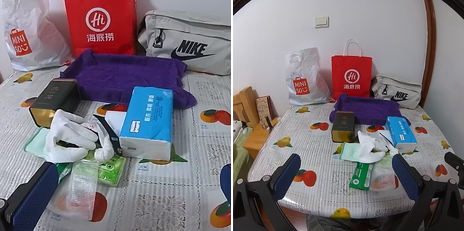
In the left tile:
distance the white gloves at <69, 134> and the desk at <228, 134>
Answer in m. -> 0.326 m
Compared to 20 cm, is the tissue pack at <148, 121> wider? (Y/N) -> N
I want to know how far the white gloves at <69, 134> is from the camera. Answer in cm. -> 29.6 cm
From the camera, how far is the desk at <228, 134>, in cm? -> 38.8 cm
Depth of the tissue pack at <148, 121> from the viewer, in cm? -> 33.9 cm
